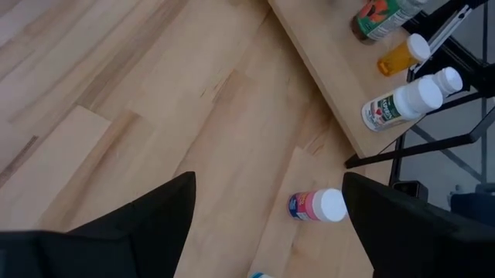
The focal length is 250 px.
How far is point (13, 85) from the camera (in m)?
0.27
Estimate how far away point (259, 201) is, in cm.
34.1
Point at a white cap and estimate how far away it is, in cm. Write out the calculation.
Pixel: (418, 45)
Opposite edges: (408, 37), (428, 57)
Span in the image = √((428 - 408)² + (57 - 37)²) = 28 px
True span ≈ 4.6 cm
Distance = focal length × true span / span in the image = 250 × 4.6 / 28 = 41.1 cm
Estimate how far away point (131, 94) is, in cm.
31.3
